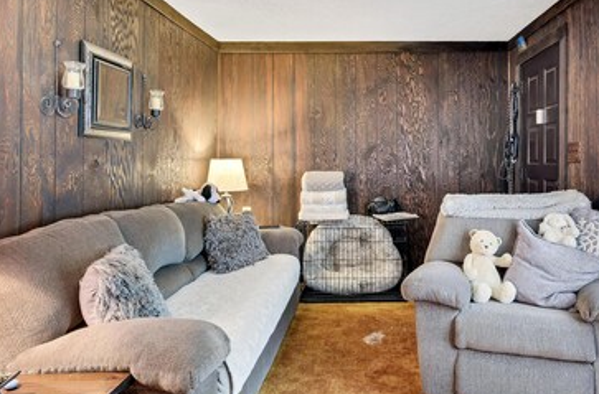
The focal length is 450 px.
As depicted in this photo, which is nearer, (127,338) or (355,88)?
(127,338)

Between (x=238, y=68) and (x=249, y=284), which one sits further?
(x=238, y=68)

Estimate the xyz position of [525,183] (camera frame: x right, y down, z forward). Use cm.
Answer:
(208, -12, 388)

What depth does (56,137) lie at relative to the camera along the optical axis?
2384 mm

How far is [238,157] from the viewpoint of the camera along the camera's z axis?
463cm

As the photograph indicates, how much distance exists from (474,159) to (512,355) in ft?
8.68

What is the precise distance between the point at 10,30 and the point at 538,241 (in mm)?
2622

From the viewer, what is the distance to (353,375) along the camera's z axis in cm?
263

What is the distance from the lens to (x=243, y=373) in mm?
1892

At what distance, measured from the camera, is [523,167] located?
12.8 ft

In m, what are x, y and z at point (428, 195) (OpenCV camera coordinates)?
(1.32, -0.03, 4.41)

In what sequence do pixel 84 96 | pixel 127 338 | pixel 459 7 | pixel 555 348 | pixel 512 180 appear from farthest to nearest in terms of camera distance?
pixel 512 180
pixel 459 7
pixel 84 96
pixel 555 348
pixel 127 338

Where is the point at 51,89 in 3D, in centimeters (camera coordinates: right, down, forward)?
(-117, -53, 233)

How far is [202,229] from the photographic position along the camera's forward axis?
10.5 ft

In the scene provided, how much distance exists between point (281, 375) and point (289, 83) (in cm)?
279

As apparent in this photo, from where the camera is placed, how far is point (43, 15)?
7.34ft

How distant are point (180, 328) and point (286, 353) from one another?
1563 millimetres

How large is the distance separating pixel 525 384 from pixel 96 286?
1.88m

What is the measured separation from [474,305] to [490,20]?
99.5 inches

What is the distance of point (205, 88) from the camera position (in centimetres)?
428

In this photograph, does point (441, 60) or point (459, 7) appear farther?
point (441, 60)

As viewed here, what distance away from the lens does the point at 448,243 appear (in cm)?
262

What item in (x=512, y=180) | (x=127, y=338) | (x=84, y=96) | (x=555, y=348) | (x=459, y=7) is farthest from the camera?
(x=512, y=180)
